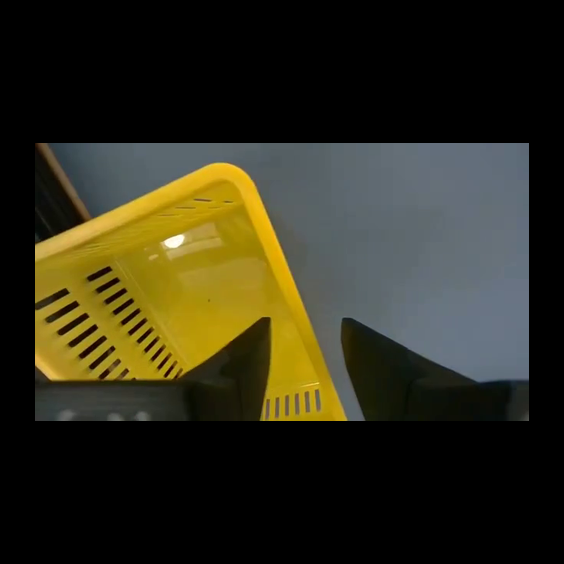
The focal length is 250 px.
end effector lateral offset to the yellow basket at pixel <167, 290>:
9cm left.
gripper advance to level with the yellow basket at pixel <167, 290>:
6cm.
